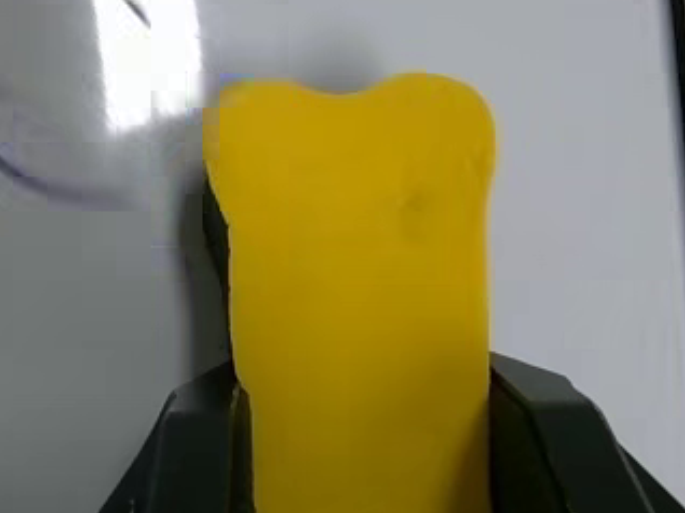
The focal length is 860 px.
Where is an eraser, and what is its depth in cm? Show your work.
Location: (354, 380)
Edges: (247, 394), (488, 387)
Apparent span = √((488 - 247)² + (394 - 387)²) = 241 px
True span ≈ 2.5 cm
Distance from the camera = focal length · true span / apparent span = 860 · 2.5 / 241 = 8.9 cm
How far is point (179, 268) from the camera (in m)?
0.111
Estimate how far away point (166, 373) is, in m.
0.110
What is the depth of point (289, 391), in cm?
8.8
